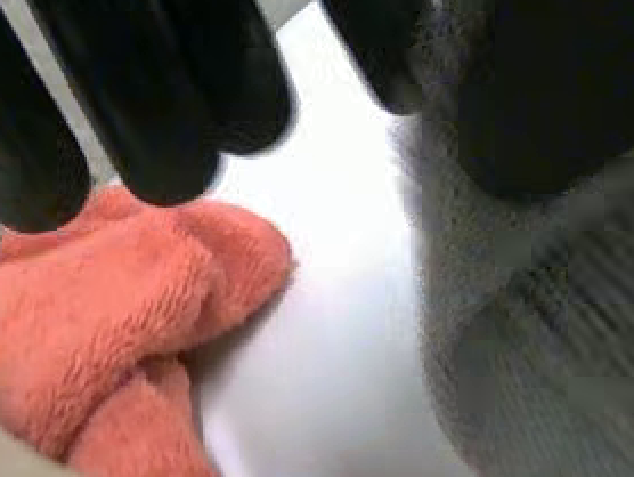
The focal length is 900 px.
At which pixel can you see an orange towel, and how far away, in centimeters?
(144, 430), 22.6 centimeters

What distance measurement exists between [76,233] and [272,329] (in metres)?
0.100

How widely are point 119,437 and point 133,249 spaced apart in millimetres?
71

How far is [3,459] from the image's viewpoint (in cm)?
18.1

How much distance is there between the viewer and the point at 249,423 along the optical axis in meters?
0.253

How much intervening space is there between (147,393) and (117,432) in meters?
0.015

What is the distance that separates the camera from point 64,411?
0.226m

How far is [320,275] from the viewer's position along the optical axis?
0.290 metres

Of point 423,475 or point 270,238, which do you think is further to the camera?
point 270,238

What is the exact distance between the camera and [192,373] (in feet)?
0.959

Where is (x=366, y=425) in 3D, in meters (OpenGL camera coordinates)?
(0.012, -0.046, -0.222)

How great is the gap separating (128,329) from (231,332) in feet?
0.193

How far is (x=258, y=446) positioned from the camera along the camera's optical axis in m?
0.243

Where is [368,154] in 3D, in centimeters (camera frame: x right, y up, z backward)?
(1.9, 3.1, -33.3)

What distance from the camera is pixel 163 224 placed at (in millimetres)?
281

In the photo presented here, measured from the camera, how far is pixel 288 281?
0.978ft
